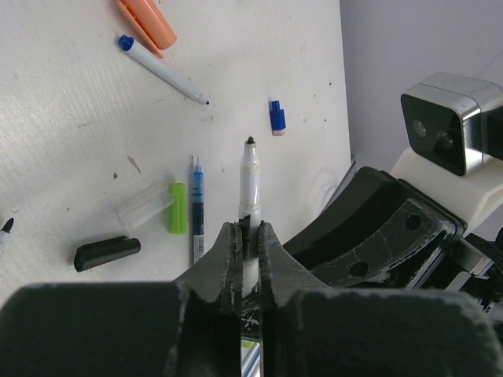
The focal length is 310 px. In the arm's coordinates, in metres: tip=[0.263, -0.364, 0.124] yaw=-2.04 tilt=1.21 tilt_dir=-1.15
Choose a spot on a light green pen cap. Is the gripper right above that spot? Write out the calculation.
Light green pen cap: pixel (177, 188)
Spot straight below the gripper: (118, 213)
Offset right in the image ≈ 0.045 m
Offset up in the image ≈ 0.015 m
Image right, in the arm's axes = (cos(yaw), sin(yaw)) = (cos(-2.04), sin(-2.04)) = (-0.452, -0.892)
Image up, in the arm's axes = (-sin(yaw), cos(yaw)) = (0.892, -0.452)
Move = offset right · image right + offset up · image up = 0.045 · (-0.452, -0.892) + 0.015 · (0.892, -0.452) = (-0.007, -0.047) m
Goal = tip + move = (0.263, -0.364) + (-0.007, -0.047) = (0.256, -0.411) m
Length of the move = √((-0.007)² + (-0.047)²) = 0.048 m
Lined up (within 0.02 m)? 0.048 ≥ 0.02, so no
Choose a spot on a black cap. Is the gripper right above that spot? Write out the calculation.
Black cap: pixel (95, 254)
Spot straight below the gripper: (118, 213)
Offset right in the image ≈ -0.023 m
Offset up in the image ≈ -0.022 m
Image right, in the arm's axes = (cos(yaw), sin(yaw)) = (cos(-2.04), sin(-2.04)) = (-0.452, -0.892)
Image up, in the arm's axes = (-sin(yaw), cos(yaw)) = (0.892, -0.452)
Move = offset right · image right + offset up · image up = -0.023 · (-0.452, -0.892) + (-0.022) · (0.892, -0.452) = (-0.009, 0.030) m
Goal = tip + move = (0.263, -0.364) + (-0.009, 0.030) = (0.254, -0.334) m
Length of the move = √((-0.009)² + 0.030²) = 0.031 m
Lined up (within 0.02 m)? 0.031 ≥ 0.02, so no
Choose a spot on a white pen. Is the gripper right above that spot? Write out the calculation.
White pen: pixel (130, 46)
Spot straight below the gripper: (118, 213)
Offset right in the image ≈ 0.001 m
Offset up in the image ≈ 0.106 m
Image right, in the arm's axes = (cos(yaw), sin(yaw)) = (cos(-2.04), sin(-2.04)) = (-0.452, -0.892)
Image up, in the arm's axes = (-sin(yaw), cos(yaw)) = (0.892, -0.452)
Move = offset right · image right + offset up · image up = 0.001 · (-0.452, -0.892) + 0.106 · (0.892, -0.452) = (0.094, -0.049) m
Goal = tip + move = (0.263, -0.364) + (0.094, -0.049) = (0.357, -0.413) m
Length of the move = √(0.094² + (-0.049)²) = 0.106 m
Lined up (within 0.02 m)? 0.106 ≥ 0.02, so no
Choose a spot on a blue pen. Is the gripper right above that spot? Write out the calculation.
Blue pen: pixel (198, 177)
Spot straight below the gripper: (118, 213)
Offset right in the image ≈ 0.070 m
Offset up in the image ≈ 0.024 m
Image right, in the arm's axes = (cos(yaw), sin(yaw)) = (cos(-2.04), sin(-2.04)) = (-0.452, -0.892)
Image up, in the arm's axes = (-sin(yaw), cos(yaw)) = (0.892, -0.452)
Move = offset right · image right + offset up · image up = 0.070 · (-0.452, -0.892) + 0.024 · (0.892, -0.452) = (-0.010, -0.073) m
Goal = tip + move = (0.263, -0.364) + (-0.010, -0.073) = (0.253, -0.437) m
Length of the move = √((-0.010)² + (-0.073)²) = 0.074 m
Lined up (within 0.02 m)? 0.074 ≥ 0.02, so no
